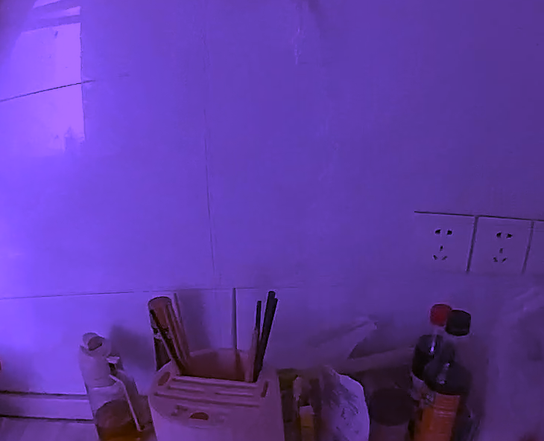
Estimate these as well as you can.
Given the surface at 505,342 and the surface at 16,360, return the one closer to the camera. The surface at 505,342
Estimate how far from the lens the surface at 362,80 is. 0.537 m
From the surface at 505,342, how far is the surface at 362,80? 0.374 m
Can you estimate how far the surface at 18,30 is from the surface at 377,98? 0.484 m
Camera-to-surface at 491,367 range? 0.511 m
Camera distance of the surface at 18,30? 0.508 m
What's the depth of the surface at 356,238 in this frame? 0.596 m
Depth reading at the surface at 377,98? 0.543 m
